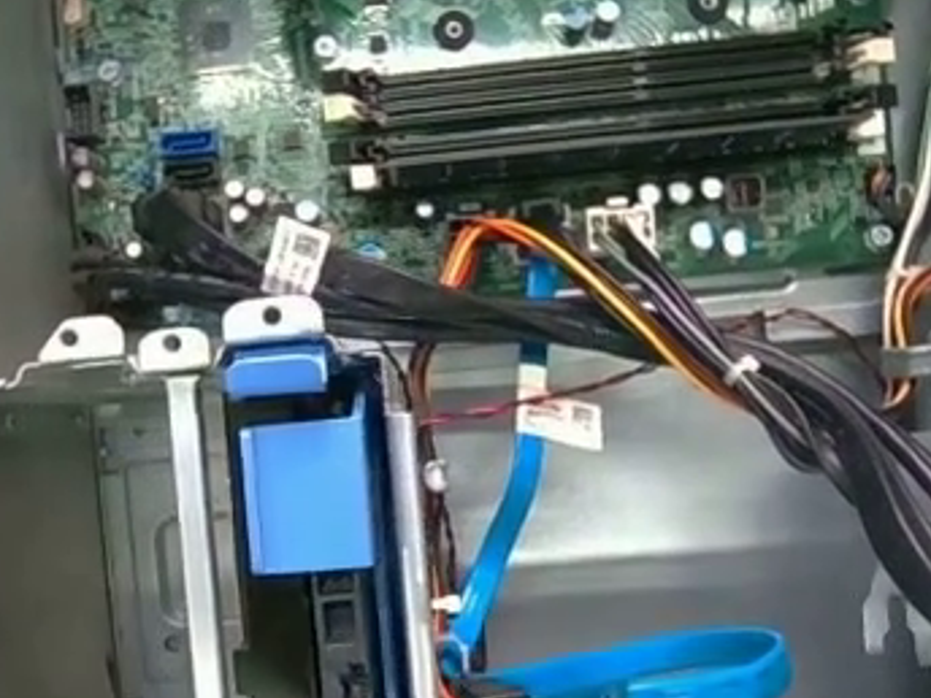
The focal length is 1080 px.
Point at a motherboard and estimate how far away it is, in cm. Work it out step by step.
Location: (372, 14)
Edge pixels: (60, 31), (886, 31)
Apparent size = 886 - 60 = 826 px
True size: about 24.2 cm
Distance from the camera = focal length * true size / apparent size = 1080 * 24.2 / 826 = 31.6 cm
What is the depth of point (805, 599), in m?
0.336
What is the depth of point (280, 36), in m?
0.324
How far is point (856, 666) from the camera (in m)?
0.335
